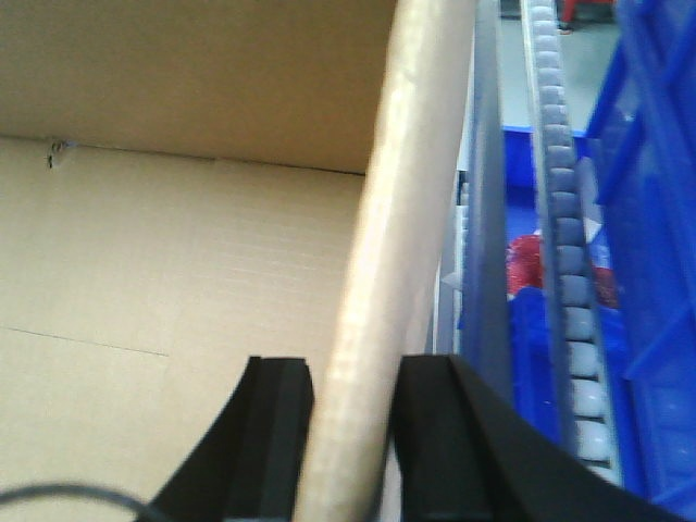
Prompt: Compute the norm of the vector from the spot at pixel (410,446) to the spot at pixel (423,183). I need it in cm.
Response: 4.9cm

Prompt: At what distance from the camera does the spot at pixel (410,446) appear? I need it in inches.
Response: 3.4in

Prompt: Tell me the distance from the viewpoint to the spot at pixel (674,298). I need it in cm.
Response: 35.2cm

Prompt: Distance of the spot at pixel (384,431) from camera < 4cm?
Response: no

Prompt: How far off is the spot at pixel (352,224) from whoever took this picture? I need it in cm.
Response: 32.4cm

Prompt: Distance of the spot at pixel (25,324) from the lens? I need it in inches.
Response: 13.1in

